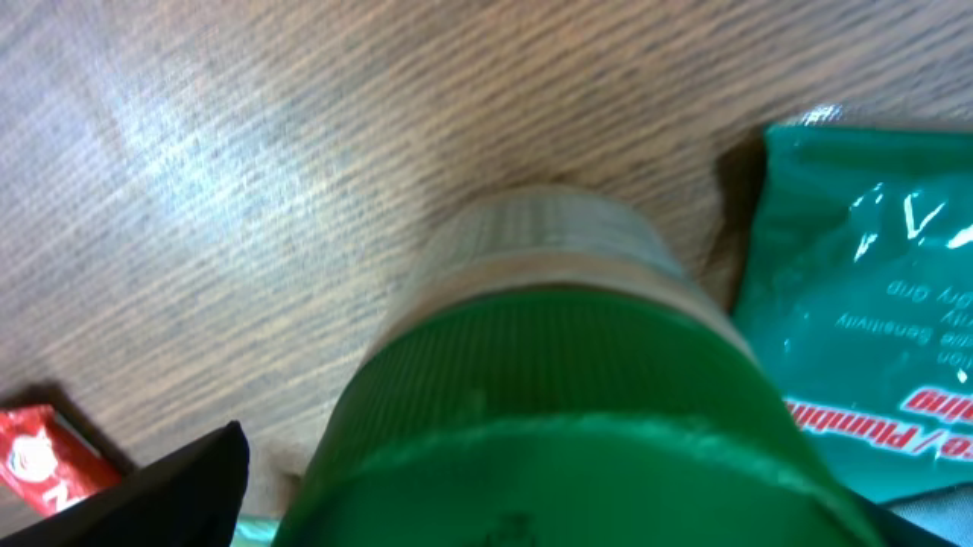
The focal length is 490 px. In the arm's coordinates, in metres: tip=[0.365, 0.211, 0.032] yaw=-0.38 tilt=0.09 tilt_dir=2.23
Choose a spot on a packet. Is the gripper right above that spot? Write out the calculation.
Packet: at (853, 316)
Going straight down, the gripper lands at: (494, 341)
Offset right in the picture: about 0.078 m
Offset up in the picture: about 0.020 m
Picture right, in the arm's axes = (cos(yaw), sin(yaw)) = (cos(-0.38), sin(-0.38)) = (0.929, -0.371)
Picture up, in the arm's axes = (-sin(yaw), cos(yaw)) = (0.371, 0.929)
Move = offset right * picture right + offset up * picture up = 0.078 * (0.929, -0.371) + 0.020 * (0.371, 0.929) = (0.080, -0.010) m
Goal = tip + move = (0.365, 0.211) + (0.080, -0.010) = (0.445, 0.201) m
Length of the move = sqrt(0.080^2 + (-0.010)^2) = 0.081 m
Lined up (within 0.02 m)? 0.081 >= 0.02, so no
